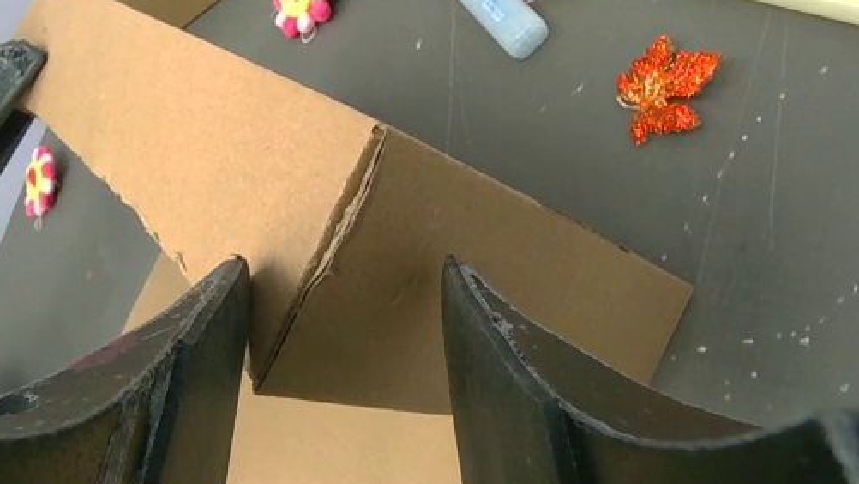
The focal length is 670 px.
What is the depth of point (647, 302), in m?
0.231
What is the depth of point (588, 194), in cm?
29.6
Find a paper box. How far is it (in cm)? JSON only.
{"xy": [234, 160], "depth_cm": 16.6}
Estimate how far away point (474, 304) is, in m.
0.117
